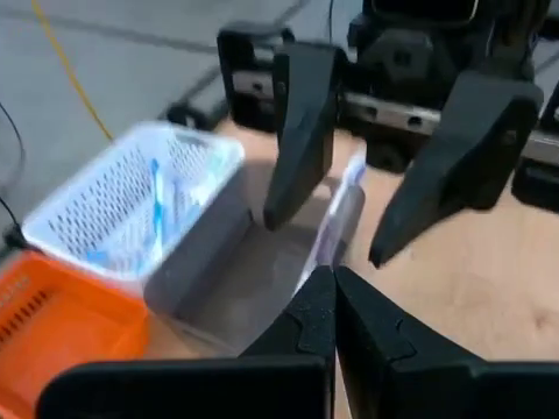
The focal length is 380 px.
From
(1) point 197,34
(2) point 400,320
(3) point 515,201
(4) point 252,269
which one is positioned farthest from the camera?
(1) point 197,34

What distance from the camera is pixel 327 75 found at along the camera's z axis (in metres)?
0.148

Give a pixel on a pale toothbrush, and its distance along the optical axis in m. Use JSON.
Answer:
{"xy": [332, 222], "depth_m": 0.352}

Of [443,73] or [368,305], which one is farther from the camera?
[443,73]

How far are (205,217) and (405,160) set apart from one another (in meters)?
0.222

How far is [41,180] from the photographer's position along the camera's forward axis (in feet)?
5.958

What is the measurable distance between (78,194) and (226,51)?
284 millimetres

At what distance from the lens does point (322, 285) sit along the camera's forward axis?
9.0cm

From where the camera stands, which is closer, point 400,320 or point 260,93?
point 400,320

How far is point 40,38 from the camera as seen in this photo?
2.964 meters

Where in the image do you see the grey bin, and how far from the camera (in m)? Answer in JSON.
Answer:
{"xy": [223, 268], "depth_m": 0.406}

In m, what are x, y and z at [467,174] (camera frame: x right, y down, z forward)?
(0.068, -0.013, 0.133)

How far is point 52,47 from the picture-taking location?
2.855 meters

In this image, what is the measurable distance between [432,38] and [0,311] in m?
0.407

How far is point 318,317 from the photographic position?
0.240 ft

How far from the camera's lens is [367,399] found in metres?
0.071

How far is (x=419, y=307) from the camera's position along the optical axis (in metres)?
0.358

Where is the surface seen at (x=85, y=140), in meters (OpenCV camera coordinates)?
(-1.016, -0.363, 2.017)

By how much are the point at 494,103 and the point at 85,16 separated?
389.4cm
